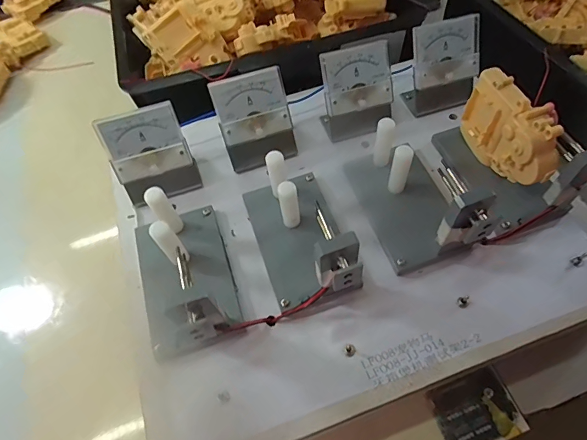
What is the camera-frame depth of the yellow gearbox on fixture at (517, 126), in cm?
32.9
